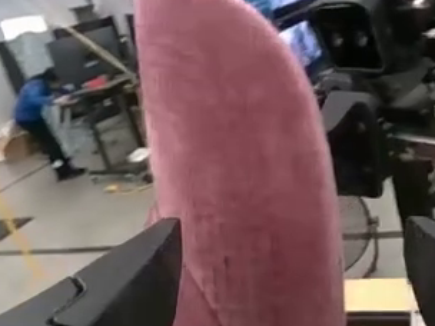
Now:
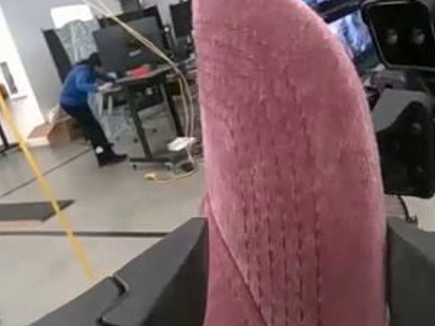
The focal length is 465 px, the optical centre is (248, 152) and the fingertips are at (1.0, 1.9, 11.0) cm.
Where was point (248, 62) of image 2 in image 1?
[195, 66]
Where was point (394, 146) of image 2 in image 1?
[341, 147]
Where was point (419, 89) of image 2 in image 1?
[365, 90]
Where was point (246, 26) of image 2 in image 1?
[192, 30]
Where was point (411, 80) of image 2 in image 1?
[357, 82]
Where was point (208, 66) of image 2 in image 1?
[153, 71]
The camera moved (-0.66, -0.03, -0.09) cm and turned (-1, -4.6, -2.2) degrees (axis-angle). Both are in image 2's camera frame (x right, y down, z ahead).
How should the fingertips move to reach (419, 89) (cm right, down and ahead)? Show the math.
Match in image 1: (365, 90)
Lens distortion: small, but the point shifts too little to triangulate reliably
Estimated depth: about 26.6 cm
Right of the camera = (x - centre x) * depth / focal length = (419 - 248) * 26.6 / 465 = 9.8 cm
Down from the camera = (y - centre y) * depth / focal length = (89 - 152) * 26.6 / 465 = -3.6 cm
Offset = (right, down, depth) - fingertips = (9.8, -3.6, 26.6) - (1.0, 1.9, 11.0) = (8.8, -5.5, 15.6) cm
Would the fingertips close on that exact spot? no
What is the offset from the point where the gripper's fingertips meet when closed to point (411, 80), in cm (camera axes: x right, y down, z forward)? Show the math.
Match in image 1: (357, 82)
Lens distortion: small
Without the rotation = (357, 82) rotated by (1, 4.6, 2.2) degrees = (400, 77)
Parallax in x = 400 - 411 = -11 px
Pixels from centre = 400 - 248 = 152 px
Depth = (focal length * move right - pixels from centre * move ahead) / parallax = (465 * (-0.66) - 152 * (-0.09)) / (-11) = (-306.9 - (-13.68)) / (-11) = -293.22 / (-11) = 26.7 cm
Right of the camera = (x - centre x) * depth / focal length = (411 - 248) * 26.7 / 465 = 9.4 cm
Down from the camera = (y - centre y) * depth / focal length = (80 - 152) * 26.7 / 465 = -4.1 cm
Offset = (right, down, depth) - fingertips = (9.4, -4.1, 26.7) - (1.0, 1.9, 11.0) = (8.4, -6.0, 15.7) cm
Would the fingertips close on that exact spot? no
